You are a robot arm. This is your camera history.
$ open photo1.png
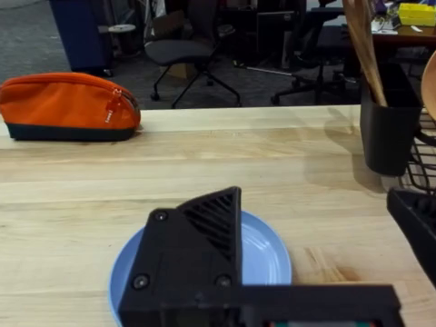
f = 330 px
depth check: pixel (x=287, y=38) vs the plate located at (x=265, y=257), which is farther pixel (x=287, y=38)
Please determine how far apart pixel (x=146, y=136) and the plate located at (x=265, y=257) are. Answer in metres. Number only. 0.329
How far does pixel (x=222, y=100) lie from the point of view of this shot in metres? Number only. 2.687
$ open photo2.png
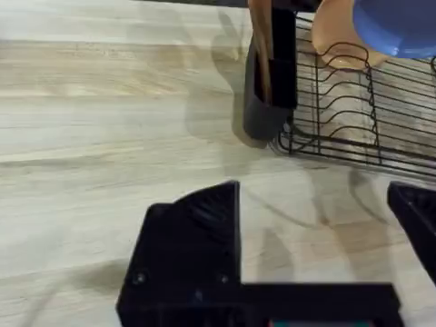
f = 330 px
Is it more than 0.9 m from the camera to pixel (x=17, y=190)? nope
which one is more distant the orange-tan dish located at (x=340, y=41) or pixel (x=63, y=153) orange-tan dish located at (x=340, y=41)
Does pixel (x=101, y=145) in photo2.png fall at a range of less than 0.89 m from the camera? yep
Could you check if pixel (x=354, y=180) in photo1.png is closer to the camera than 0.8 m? yep
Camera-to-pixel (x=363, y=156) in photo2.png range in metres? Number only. 0.539
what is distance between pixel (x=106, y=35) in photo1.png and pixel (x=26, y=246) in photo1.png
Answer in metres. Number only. 3.368
